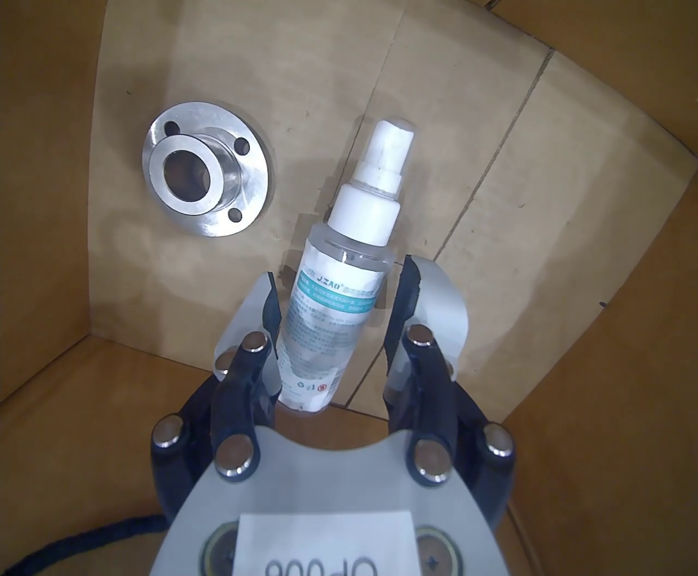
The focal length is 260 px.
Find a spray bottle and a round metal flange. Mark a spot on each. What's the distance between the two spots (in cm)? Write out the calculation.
Spray bottle: at (347, 258), depth ≈ 10.0 cm
Round metal flange: at (190, 137), depth ≈ 9.6 cm
Gap across the image ≈ 7.4 cm
Depth gap = 10.0 − 9.6 = 0.4 cm
Total distance = √(gap across the image² + depth gap²) = √(7.4² + 0.4²) = 7.4 cm
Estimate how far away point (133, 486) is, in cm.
10.5
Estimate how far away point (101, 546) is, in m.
0.086
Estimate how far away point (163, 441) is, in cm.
6.4
